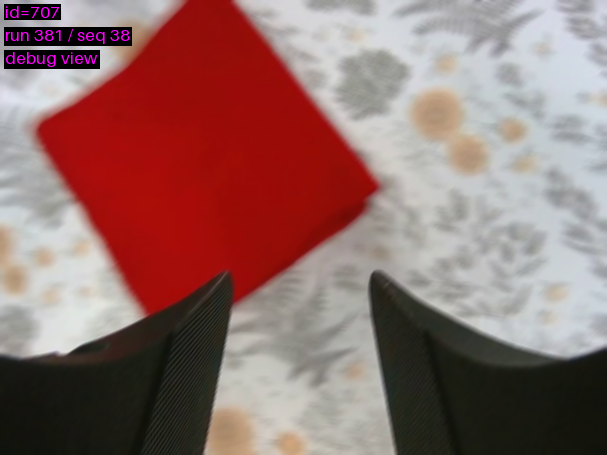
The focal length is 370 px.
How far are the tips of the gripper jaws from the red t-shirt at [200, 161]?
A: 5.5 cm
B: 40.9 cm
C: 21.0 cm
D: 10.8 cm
C

